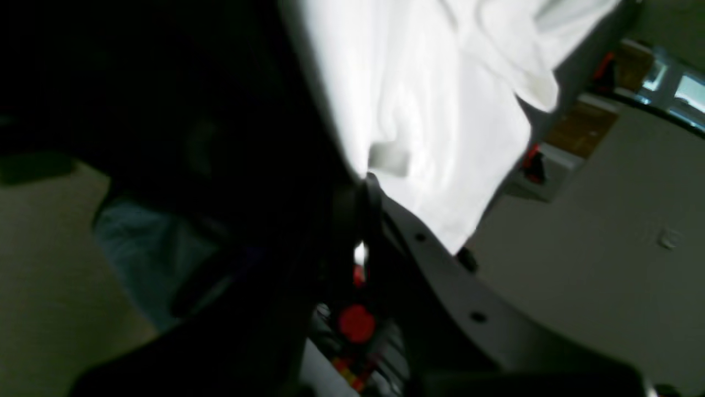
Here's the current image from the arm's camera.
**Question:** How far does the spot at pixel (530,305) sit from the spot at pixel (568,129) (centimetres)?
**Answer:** 101.3 cm

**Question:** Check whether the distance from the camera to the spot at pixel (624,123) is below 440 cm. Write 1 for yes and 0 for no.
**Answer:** 1

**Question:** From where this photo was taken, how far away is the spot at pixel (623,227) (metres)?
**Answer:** 1.596 m

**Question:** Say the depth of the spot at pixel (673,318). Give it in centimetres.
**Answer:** 138.4 cm

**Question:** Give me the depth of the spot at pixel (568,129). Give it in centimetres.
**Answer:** 172.1 cm

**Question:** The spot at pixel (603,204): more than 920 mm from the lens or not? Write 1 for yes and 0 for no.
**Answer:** 1

